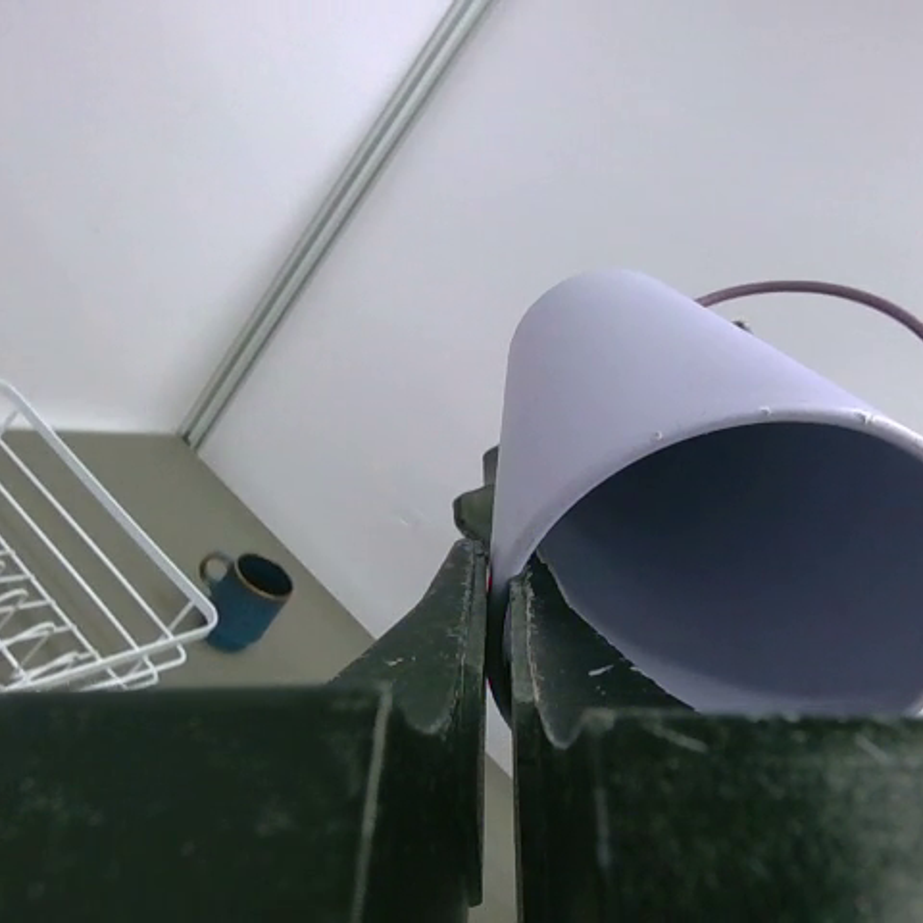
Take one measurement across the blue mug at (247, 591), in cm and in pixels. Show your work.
Real size ≈ 8.4 cm
Endpoints: (244, 554), (252, 642)
Size in pixels = sqrt((252 - 244)^2 + (642 - 554)^2) = 88 px
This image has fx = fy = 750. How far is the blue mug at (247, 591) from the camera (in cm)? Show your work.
Depth = focal length * real size / size in pixels = 750 * 8.4 / 88 = 71.6 cm
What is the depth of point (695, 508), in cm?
20.0
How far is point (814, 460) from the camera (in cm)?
16.7
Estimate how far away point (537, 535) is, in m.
0.118
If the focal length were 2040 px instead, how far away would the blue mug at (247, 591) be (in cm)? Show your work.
Depth = focal length * real size / size in pixels = 2040 * 8.4 / 88 = 194.7 cm
